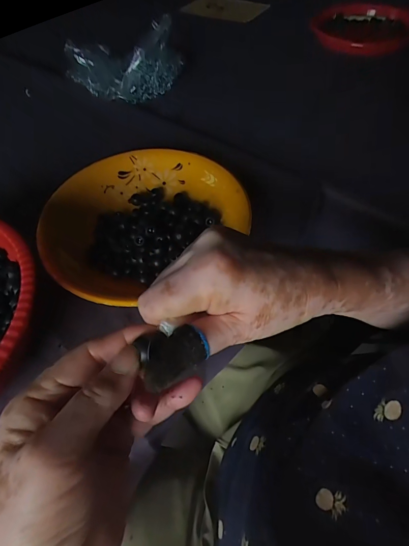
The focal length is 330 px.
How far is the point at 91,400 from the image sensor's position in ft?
0.484

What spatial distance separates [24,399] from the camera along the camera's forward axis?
15.6 centimetres

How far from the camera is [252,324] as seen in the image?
179 mm

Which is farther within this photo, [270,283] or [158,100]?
[158,100]

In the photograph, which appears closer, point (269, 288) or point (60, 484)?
point (60, 484)

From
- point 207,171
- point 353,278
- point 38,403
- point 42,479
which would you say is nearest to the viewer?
point 42,479

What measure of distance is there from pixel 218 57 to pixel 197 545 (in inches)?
42.80

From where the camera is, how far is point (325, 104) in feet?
2.205

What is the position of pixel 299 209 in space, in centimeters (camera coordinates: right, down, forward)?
(13.5, -9.0, 46.1)

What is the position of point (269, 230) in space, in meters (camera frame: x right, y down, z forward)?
(0.098, -0.064, 0.492)

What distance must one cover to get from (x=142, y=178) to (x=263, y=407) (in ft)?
1.089

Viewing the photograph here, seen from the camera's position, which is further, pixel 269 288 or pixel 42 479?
pixel 269 288

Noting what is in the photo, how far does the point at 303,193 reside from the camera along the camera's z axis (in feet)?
1.558

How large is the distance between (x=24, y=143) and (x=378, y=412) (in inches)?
29.58

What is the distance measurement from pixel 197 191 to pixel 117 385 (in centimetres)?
33.1

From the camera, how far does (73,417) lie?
0.141m

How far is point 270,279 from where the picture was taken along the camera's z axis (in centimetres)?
17.8

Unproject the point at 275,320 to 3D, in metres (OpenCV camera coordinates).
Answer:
(0.040, 0.026, 0.183)

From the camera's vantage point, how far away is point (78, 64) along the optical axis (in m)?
0.541

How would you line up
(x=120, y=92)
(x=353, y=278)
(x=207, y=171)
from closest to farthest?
(x=353, y=278) < (x=207, y=171) < (x=120, y=92)

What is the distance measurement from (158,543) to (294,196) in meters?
0.444

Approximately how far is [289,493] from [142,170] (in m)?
0.399

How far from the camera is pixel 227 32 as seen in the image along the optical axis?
836 mm
